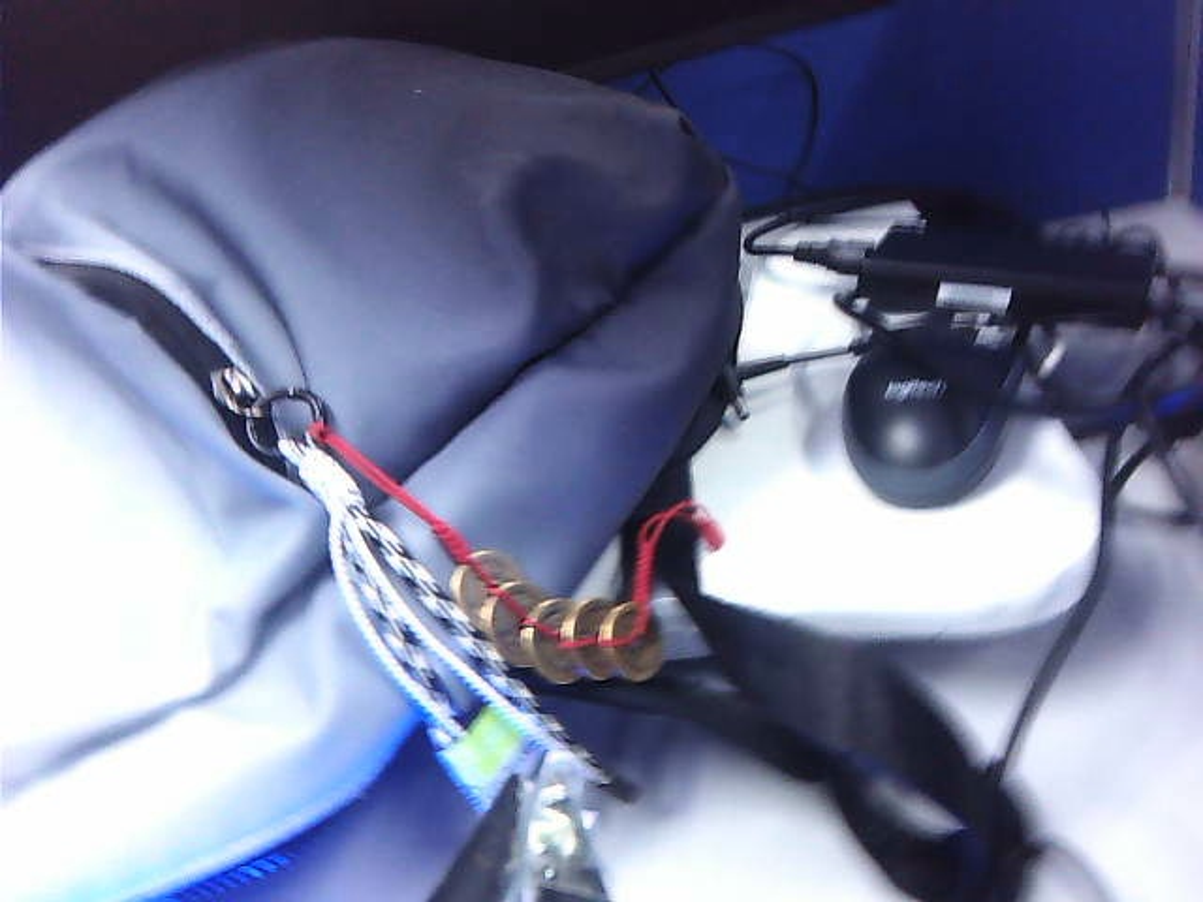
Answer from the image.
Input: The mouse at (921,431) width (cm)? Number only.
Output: 5.4
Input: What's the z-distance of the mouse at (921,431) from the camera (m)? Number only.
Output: 0.297
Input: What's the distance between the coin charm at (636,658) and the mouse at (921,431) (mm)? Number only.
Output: 127
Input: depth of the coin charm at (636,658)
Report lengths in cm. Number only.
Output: 26.7
